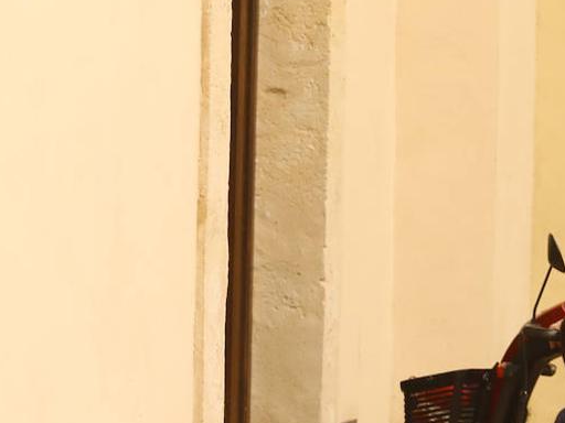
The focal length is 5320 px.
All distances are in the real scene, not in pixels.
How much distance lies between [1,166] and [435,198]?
9.38 m

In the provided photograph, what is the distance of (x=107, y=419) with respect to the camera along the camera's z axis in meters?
14.9

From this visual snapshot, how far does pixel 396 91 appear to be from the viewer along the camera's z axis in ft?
73.6

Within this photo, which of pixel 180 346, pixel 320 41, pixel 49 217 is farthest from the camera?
pixel 320 41

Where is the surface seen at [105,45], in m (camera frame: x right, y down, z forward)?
(-0.49, -0.46, 14.81)

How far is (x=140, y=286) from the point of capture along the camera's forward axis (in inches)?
610

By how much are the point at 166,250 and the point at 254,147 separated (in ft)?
13.9

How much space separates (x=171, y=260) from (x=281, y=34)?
13.6ft

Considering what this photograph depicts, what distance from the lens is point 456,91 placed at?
22.3 metres

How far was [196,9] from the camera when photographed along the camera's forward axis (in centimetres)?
1664

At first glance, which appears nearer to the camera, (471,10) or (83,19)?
(83,19)

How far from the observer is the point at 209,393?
55.0 ft

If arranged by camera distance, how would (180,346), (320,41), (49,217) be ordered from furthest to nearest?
(320,41) > (180,346) > (49,217)

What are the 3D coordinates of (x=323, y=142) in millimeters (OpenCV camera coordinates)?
(155, -259, 19975)

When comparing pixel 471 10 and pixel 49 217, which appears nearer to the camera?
pixel 49 217

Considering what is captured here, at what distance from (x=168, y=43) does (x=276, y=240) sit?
13.6 feet

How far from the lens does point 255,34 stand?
20.3 meters

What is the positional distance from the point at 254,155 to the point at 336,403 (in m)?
1.04

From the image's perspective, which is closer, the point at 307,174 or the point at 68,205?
the point at 68,205

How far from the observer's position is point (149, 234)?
51.3ft

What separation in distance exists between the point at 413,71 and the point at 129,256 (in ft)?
23.8

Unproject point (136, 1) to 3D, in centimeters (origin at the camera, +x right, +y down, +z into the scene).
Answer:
(-42, -61, 1538)

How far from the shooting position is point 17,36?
13.3m
